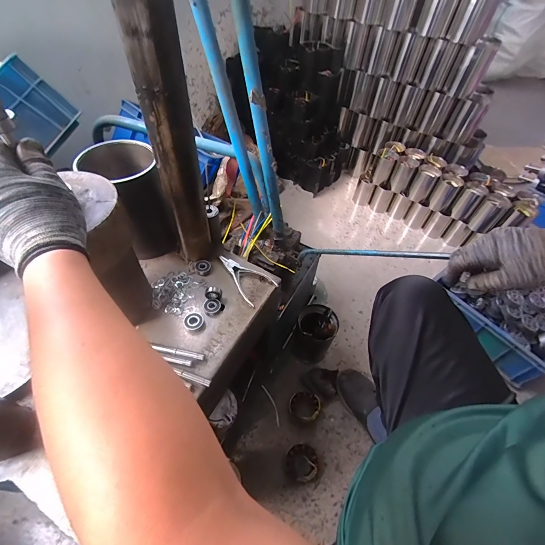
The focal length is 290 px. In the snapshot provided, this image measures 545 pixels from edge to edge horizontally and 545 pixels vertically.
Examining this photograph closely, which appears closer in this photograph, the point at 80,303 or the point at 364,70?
the point at 80,303

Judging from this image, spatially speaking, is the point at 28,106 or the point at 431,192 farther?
the point at 431,192

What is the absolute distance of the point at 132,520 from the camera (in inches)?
5.20

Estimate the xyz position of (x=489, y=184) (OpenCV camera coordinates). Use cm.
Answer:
(86.3, -35.0, 115.1)

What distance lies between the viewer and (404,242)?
1.256 m

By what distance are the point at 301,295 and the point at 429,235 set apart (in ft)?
2.385

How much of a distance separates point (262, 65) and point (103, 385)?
162.4cm

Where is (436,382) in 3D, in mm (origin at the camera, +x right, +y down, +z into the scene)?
(264, 177, 466)

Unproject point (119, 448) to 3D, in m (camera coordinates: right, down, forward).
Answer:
(-0.080, 0.092, 0.151)

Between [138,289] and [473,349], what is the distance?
0.578m

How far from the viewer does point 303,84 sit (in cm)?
130.7

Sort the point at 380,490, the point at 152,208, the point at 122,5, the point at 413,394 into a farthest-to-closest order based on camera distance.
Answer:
the point at 152,208 → the point at 413,394 → the point at 380,490 → the point at 122,5

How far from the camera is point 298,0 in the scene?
5.850 feet

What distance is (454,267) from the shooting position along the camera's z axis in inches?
16.77

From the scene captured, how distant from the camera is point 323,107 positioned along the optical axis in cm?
135.9

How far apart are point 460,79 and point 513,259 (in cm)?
118.2

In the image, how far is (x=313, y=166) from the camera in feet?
4.487

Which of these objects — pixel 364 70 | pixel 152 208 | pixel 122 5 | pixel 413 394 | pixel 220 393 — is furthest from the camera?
pixel 364 70

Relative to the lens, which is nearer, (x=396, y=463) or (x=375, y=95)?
(x=396, y=463)

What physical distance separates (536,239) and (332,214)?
3.430 ft

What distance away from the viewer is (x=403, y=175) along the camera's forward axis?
1.232 meters

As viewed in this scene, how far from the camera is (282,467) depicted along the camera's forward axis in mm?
751

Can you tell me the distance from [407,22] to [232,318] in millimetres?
1337
